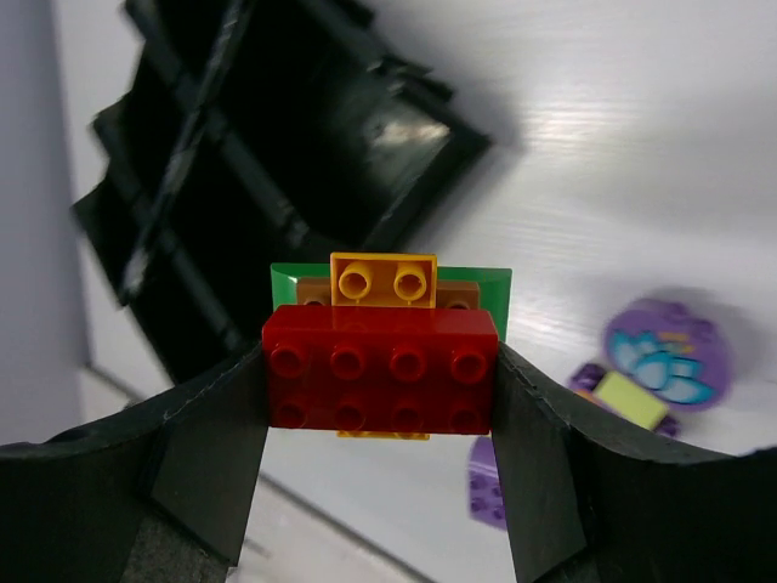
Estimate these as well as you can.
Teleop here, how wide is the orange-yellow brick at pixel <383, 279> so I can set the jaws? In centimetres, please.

1.6 centimetres

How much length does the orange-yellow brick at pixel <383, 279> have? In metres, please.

0.032 metres

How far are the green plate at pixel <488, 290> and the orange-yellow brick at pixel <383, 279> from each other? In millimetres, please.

49 millimetres

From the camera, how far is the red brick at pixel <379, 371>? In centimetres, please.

13.0 centimetres

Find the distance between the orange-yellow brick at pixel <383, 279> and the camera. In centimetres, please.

14.2 centimetres

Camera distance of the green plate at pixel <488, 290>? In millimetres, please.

173 millimetres

